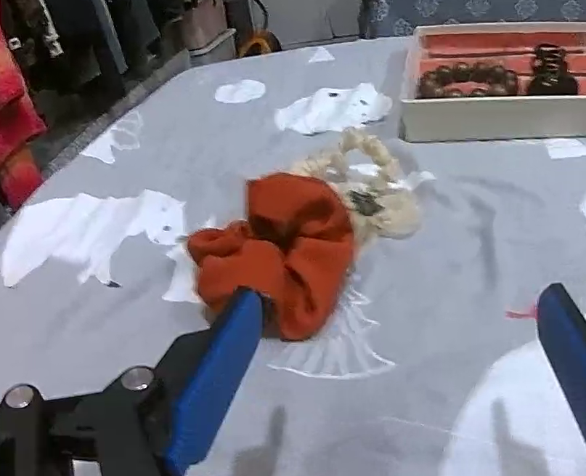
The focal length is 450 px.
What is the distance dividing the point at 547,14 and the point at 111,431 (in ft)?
5.444

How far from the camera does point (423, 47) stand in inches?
18.94

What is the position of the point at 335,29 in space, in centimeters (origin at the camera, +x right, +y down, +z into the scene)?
(29.3, -163.8, 325.3)

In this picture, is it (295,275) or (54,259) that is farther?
(54,259)

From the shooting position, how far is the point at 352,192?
0.854 ft

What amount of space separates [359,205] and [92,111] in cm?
182.4

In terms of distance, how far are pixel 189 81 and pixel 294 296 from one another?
43.2cm

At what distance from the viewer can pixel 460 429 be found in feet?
0.483

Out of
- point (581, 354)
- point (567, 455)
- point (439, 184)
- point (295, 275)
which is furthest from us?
point (439, 184)

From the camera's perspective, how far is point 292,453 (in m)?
0.159

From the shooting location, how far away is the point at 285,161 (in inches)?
13.27

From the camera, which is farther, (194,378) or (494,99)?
(494,99)

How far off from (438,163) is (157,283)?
0.657ft

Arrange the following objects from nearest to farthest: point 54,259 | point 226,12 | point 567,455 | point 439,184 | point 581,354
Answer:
point 581,354 → point 567,455 → point 439,184 → point 54,259 → point 226,12

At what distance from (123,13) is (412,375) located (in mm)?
1857

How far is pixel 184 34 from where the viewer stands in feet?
8.344

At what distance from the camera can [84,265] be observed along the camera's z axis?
0.935ft

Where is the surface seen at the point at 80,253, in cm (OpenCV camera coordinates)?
(-15.5, 1.6, 29.7)

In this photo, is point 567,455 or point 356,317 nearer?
point 567,455

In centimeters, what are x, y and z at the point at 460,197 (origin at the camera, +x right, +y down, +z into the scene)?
(10.1, -2.4, 25.6)

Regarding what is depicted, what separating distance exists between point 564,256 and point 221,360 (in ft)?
0.598

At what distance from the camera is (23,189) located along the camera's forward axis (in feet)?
3.779

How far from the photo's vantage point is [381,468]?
145 mm
